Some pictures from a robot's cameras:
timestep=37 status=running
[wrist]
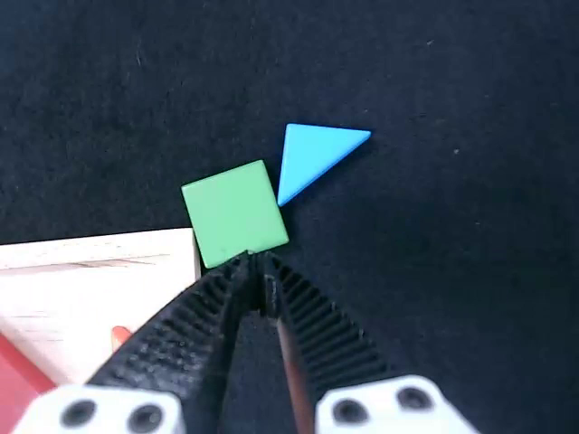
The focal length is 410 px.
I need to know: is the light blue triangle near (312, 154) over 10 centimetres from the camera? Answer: Yes.
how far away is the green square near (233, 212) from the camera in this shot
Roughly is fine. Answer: 17 centimetres.
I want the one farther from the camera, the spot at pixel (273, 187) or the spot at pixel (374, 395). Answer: The spot at pixel (273, 187).
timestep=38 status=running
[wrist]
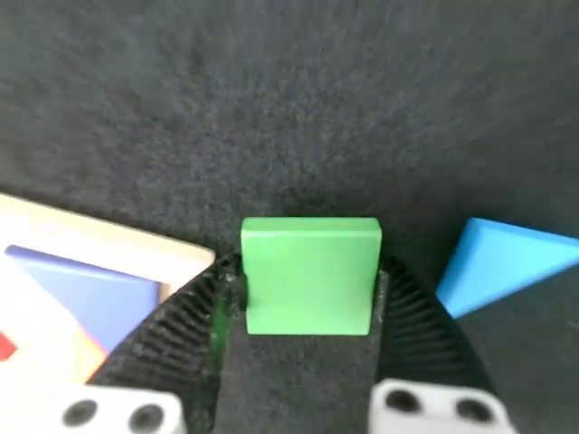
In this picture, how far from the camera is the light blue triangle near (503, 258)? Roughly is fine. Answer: 12 centimetres.
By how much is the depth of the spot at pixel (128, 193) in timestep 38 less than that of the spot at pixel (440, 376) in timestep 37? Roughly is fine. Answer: 4 centimetres.
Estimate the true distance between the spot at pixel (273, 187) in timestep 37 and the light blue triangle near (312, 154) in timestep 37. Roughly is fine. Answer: 2 centimetres.
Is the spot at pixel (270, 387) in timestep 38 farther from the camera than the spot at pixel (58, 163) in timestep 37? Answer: No.
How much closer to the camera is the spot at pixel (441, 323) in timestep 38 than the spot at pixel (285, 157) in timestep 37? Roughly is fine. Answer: 7 centimetres.
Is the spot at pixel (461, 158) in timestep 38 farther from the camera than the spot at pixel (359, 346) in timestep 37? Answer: Yes.
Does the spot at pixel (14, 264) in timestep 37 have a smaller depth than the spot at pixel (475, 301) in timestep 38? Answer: No.
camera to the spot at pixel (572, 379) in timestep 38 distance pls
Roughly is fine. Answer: 15 centimetres.
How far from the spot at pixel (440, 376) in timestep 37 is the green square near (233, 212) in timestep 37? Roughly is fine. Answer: 11 centimetres.
